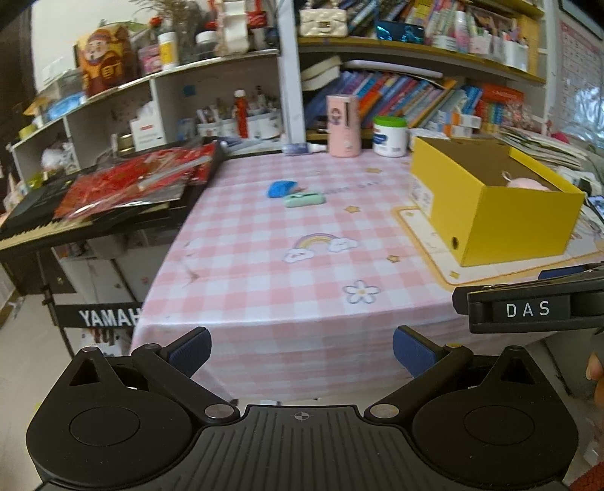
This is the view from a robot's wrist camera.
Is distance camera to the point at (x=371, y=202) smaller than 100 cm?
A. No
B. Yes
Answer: B. Yes
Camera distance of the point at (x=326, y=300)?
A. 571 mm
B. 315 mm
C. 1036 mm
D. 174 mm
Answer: B. 315 mm
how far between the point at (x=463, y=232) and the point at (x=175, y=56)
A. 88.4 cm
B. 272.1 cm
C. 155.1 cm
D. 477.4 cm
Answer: A. 88.4 cm
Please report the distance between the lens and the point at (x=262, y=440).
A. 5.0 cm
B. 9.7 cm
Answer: A. 5.0 cm
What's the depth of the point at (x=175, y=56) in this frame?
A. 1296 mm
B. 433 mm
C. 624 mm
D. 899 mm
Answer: C. 624 mm
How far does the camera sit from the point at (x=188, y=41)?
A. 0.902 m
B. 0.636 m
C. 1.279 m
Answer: B. 0.636 m
